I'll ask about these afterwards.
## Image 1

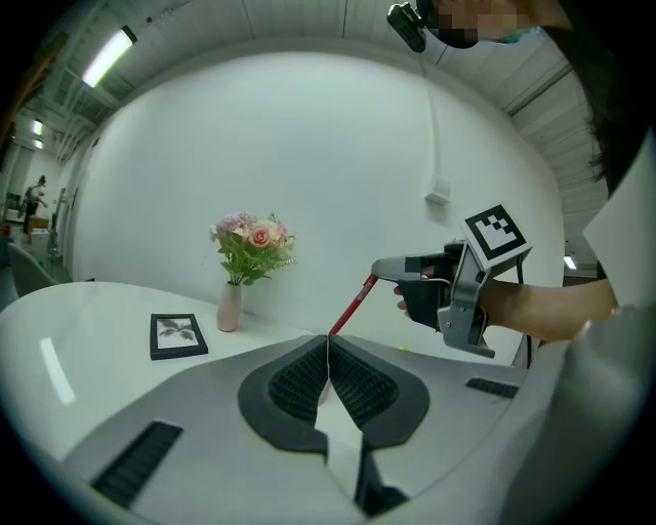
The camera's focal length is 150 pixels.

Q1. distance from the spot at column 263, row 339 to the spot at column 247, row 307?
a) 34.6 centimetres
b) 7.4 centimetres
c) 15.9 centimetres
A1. c

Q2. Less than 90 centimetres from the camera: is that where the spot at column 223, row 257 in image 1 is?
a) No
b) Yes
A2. b

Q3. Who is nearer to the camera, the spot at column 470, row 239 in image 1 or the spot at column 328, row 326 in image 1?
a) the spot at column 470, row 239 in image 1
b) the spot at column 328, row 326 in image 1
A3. a

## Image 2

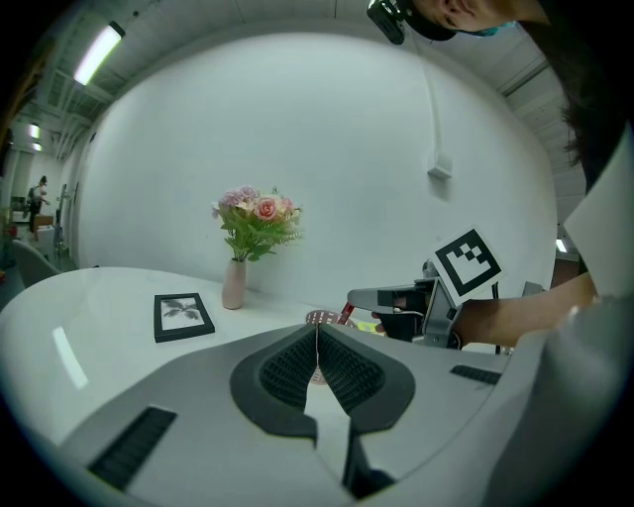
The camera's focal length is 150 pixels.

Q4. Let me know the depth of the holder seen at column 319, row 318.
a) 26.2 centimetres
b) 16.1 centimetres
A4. a

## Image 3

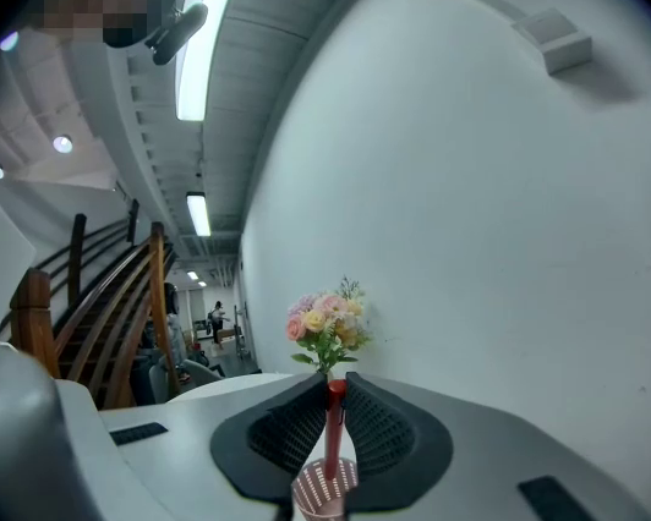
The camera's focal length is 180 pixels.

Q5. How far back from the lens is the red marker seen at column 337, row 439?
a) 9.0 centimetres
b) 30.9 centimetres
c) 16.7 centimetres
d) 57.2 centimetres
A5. a

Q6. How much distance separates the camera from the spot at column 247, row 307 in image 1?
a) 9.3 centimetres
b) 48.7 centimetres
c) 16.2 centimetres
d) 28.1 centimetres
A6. b

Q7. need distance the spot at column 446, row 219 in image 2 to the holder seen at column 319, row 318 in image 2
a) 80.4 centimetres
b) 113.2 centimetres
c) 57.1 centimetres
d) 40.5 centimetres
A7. c

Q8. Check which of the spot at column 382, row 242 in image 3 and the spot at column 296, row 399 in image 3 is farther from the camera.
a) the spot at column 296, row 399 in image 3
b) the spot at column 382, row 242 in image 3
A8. b

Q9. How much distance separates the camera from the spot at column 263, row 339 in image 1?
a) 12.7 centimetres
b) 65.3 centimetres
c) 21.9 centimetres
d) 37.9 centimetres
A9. d

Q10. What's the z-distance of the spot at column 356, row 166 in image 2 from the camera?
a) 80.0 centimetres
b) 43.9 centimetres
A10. b

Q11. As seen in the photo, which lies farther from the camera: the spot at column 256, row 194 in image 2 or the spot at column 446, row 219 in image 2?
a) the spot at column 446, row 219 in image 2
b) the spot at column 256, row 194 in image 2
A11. a

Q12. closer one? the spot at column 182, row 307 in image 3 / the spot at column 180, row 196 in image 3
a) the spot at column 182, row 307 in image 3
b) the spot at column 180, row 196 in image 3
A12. b

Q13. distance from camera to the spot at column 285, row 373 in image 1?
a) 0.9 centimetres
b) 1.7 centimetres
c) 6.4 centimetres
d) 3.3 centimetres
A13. c

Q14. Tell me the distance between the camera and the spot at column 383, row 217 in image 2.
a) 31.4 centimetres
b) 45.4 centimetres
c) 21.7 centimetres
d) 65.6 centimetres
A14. b

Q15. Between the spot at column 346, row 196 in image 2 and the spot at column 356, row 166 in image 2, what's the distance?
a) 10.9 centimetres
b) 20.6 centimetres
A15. a

